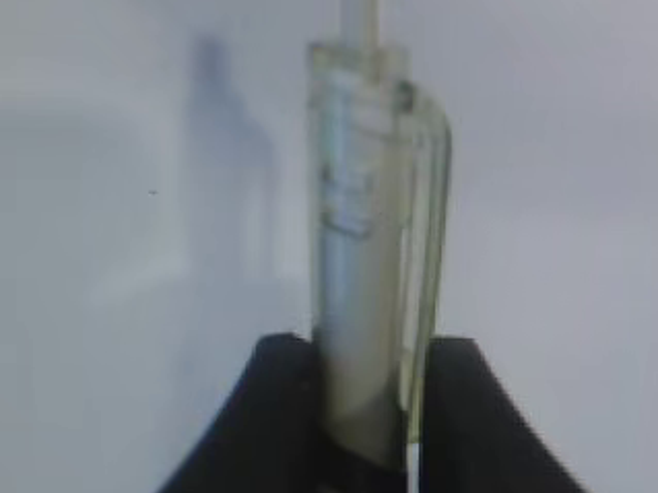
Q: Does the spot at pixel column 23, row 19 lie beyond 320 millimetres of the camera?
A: Nope
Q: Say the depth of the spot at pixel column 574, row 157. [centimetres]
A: About 18.4 centimetres
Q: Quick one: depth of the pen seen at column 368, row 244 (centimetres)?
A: About 10.7 centimetres
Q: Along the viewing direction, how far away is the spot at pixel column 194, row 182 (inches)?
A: About 7.5 inches
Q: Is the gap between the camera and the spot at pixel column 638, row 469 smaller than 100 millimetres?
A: Nope
